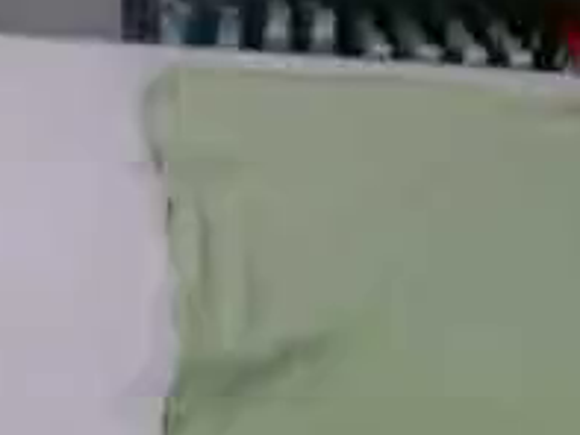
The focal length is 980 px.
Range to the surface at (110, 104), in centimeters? about 57.6 cm
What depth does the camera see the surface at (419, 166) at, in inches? about 21.6 in
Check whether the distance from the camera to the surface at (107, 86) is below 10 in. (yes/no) no
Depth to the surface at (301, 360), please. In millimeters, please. about 364 mm
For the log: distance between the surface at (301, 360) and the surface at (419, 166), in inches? about 8.4 in
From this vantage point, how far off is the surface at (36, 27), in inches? about 77.6 in
